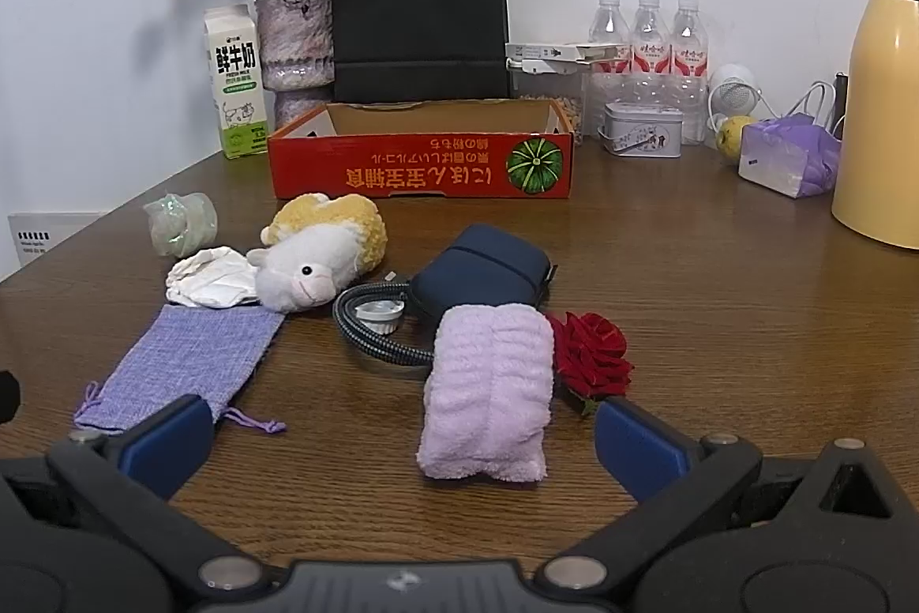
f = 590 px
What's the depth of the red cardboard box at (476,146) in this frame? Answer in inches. Roughly 23.3 inches
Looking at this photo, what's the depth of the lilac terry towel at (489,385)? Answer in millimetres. Roughly 244 millimetres
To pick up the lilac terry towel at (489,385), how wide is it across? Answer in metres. Roughly 0.054 metres
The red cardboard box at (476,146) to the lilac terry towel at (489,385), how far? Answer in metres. Roughly 0.388 metres
